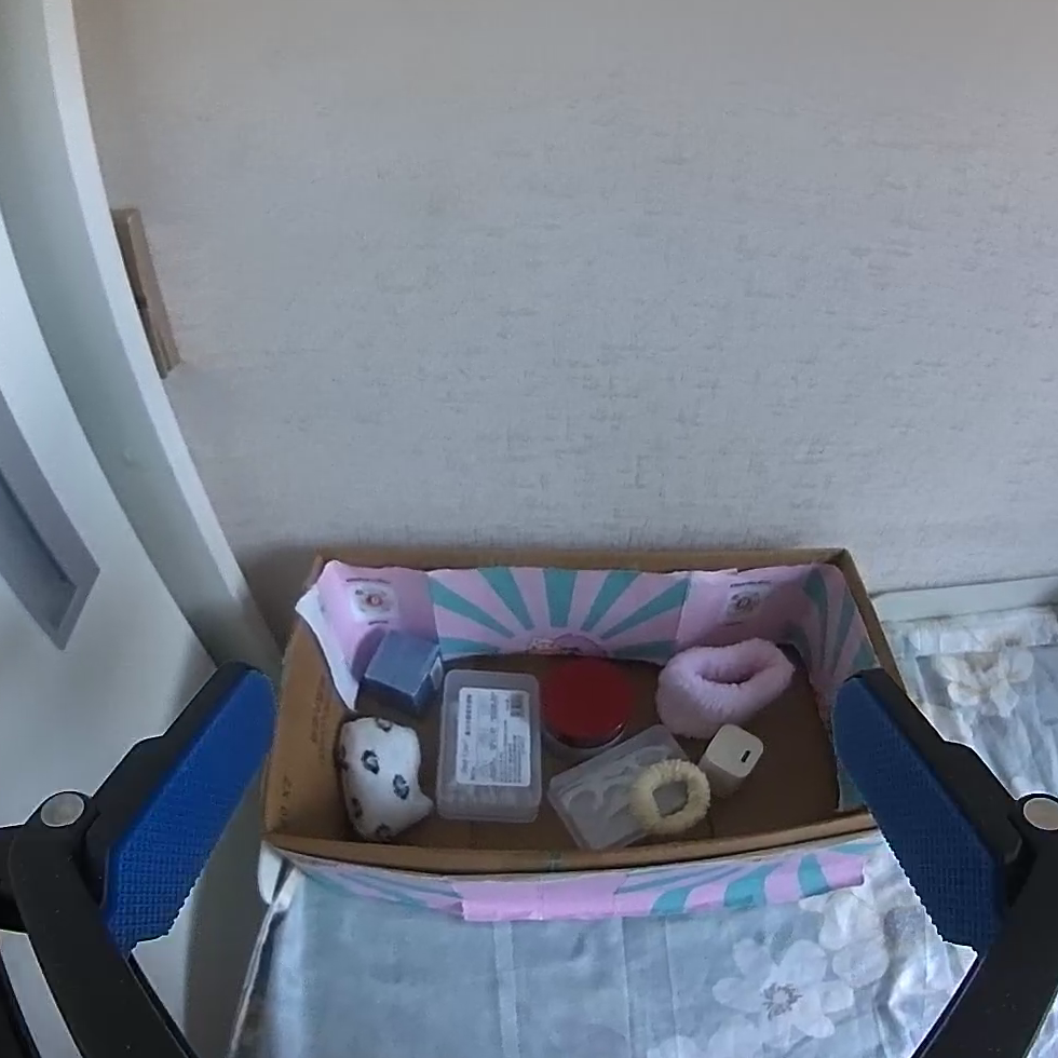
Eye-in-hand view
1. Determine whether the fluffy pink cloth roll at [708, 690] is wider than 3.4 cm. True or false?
True
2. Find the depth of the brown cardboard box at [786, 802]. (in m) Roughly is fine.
0.36 m
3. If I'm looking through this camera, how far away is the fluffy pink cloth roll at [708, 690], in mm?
367 mm
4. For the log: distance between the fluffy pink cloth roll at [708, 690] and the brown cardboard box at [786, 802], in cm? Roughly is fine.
9 cm
